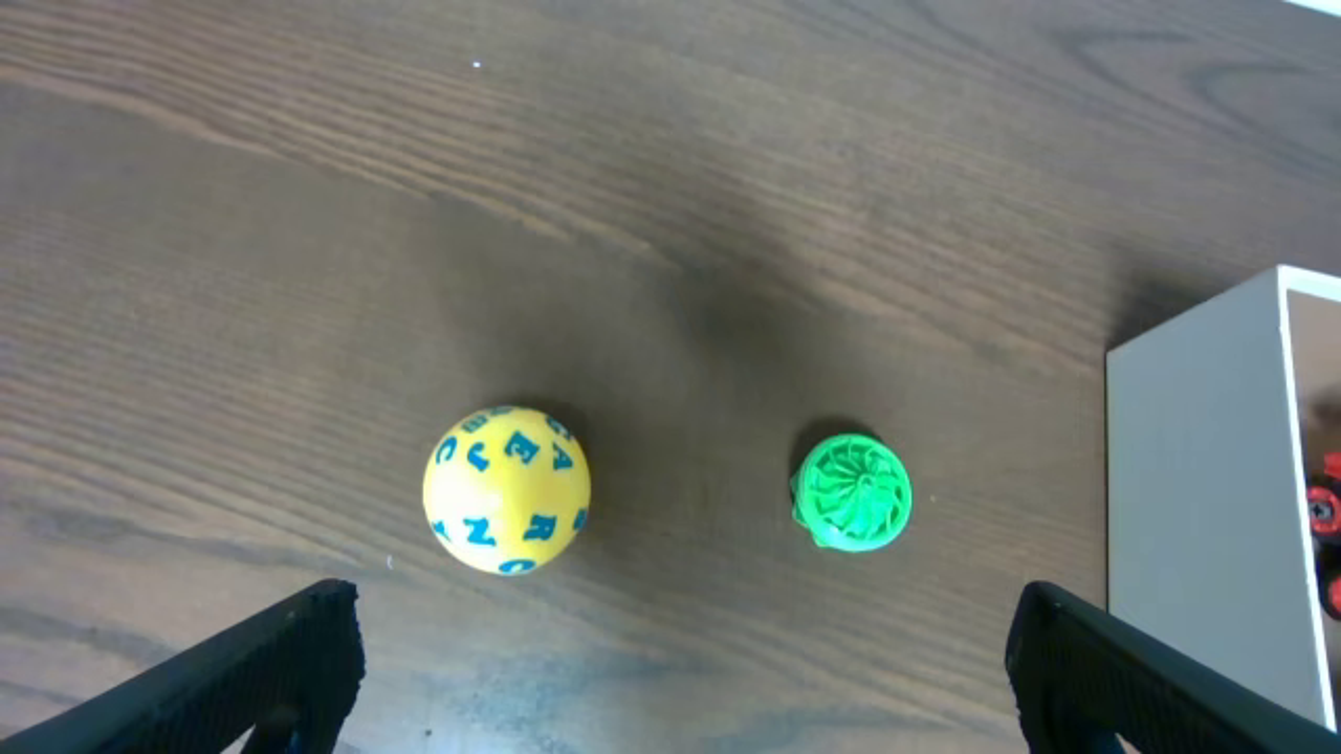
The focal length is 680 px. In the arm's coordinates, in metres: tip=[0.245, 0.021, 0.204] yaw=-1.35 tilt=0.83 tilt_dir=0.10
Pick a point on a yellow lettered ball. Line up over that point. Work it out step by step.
Yellow lettered ball: pixel (506, 478)
Going straight down, the gripper lands at: (608, 631)
Gap right in the picture ≈ -0.042 m
Gap up in the picture ≈ 0.051 m
Picture right, in the arm's axes = (cos(yaw), sin(yaw)) = (cos(-1.35), sin(-1.35)) = (0.219, -0.976)
Picture up, in the arm's axes = (-sin(yaw), cos(yaw)) = (0.976, 0.219)
Move = gap right · picture right + gap up · picture up = -0.042 · (0.219, -0.976) + 0.051 · (0.976, 0.219) = (0.041, 0.052) m
Target = tip + move = (0.245, 0.021) + (0.041, 0.052) = (0.286, 0.073) m
Length of the move = √(0.041² + 0.052²) = 0.066 m
Lined up before moving (within 0.02 m)? 0.066 ≥ 0.02, so no
